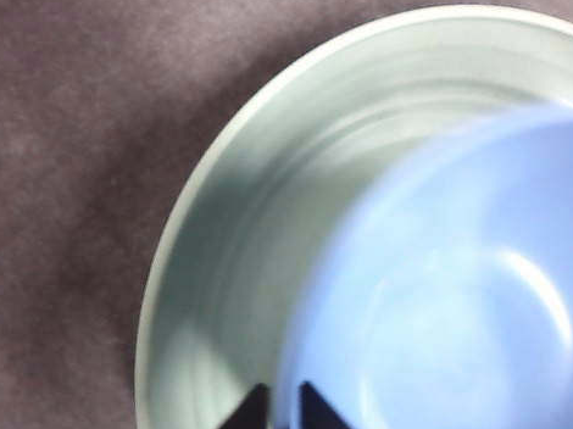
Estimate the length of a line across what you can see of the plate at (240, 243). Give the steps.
True size: about 16.5 cm
Edges: (138, 337), (570, 24)
Apparent size = sqrt((570 - 138)^2 + (337 - 24)^2) = 533 px
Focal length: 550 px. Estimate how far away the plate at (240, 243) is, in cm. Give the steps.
Depth = focal length * true size / apparent size = 550 * 16.5 / 533 = 17.0 cm
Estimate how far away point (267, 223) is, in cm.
16.1
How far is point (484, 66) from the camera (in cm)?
17.4
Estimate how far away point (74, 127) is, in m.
0.157
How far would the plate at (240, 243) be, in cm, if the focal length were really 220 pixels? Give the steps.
Depth = focal length * true size / apparent size = 220 * 16.5 / 533 = 6.8 cm
